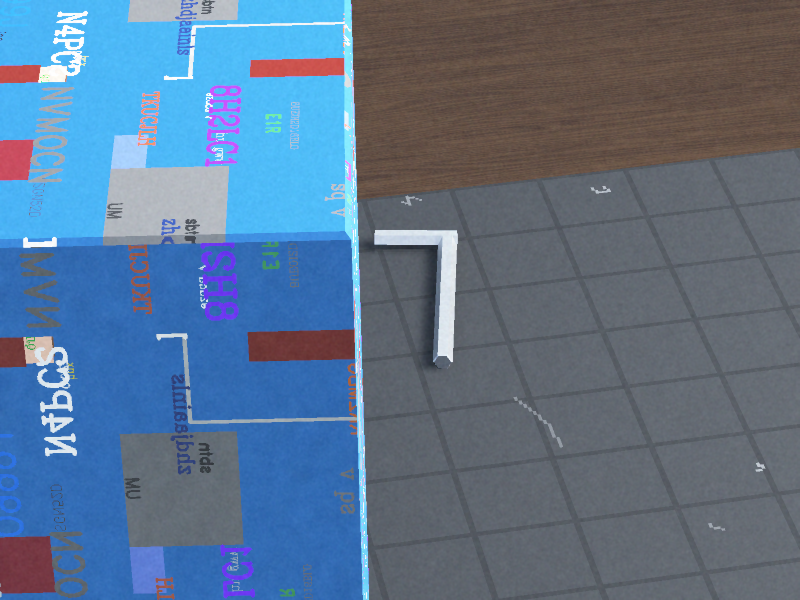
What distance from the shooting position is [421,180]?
2.15 meters

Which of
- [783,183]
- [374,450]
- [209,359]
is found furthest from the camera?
[783,183]

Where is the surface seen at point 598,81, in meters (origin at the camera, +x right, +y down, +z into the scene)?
(0.147, -0.162, 2.256)

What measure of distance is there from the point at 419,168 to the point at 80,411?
176.7 centimetres

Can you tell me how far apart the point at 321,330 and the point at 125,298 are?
2.5cm

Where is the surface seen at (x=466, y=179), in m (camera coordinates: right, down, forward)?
(0.047, -0.085, 2.149)

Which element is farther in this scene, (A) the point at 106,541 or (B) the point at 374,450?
(B) the point at 374,450

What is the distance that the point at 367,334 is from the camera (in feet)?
2.25

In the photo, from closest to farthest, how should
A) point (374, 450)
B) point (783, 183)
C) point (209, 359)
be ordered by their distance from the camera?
1. point (209, 359)
2. point (374, 450)
3. point (783, 183)

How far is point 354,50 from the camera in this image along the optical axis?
7.543ft

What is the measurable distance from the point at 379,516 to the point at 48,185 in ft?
0.81

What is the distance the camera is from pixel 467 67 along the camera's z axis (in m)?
2.28

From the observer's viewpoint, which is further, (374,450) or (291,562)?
(374,450)

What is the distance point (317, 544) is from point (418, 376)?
26.0cm

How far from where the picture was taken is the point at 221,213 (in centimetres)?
38.8

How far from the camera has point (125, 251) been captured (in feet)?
1.26

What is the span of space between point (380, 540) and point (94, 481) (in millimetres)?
224

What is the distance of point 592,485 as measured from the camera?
63.9cm

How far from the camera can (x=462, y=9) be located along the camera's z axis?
234.8 cm

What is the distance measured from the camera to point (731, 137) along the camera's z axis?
7.180 feet

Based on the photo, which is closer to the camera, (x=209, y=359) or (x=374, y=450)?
(x=209, y=359)

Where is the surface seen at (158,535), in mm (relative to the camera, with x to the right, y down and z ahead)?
(-33, 32, 411)

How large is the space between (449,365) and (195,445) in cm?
27.3
